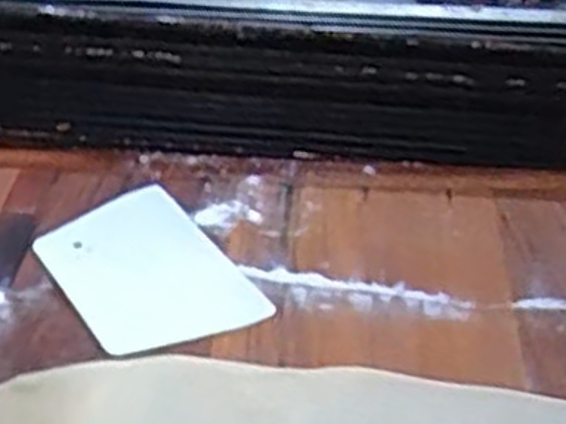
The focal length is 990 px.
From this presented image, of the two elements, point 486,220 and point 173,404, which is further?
point 486,220

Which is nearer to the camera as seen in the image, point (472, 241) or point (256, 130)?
point (472, 241)

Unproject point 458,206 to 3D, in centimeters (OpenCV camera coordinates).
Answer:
(11.7, -0.4, 65.8)

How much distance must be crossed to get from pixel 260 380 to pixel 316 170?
21.1 centimetres

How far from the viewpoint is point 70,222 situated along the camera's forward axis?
629mm

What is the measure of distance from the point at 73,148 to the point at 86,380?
249 mm

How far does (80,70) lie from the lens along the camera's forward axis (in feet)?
2.31

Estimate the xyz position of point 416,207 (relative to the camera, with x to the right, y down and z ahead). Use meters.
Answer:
(0.089, -0.003, 0.658)

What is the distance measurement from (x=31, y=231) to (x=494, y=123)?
12.64 inches

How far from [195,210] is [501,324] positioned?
0.21m

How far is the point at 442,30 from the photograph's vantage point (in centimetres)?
66.4

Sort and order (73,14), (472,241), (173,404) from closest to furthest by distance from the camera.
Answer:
1. (173,404)
2. (472,241)
3. (73,14)

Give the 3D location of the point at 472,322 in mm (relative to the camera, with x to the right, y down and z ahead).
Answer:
(108, 63, 564)

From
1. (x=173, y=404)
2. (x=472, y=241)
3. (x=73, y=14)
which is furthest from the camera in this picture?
(x=73, y=14)

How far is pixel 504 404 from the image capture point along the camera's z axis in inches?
20.06

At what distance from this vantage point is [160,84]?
2.304 feet

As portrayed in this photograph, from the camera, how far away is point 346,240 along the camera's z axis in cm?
62.0

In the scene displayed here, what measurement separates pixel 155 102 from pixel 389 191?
180mm

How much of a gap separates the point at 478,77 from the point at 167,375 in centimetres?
30.3

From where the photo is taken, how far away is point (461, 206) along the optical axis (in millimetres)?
659

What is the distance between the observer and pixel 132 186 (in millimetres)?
671

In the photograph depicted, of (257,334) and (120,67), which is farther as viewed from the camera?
(120,67)

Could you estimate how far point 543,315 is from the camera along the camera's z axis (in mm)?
569
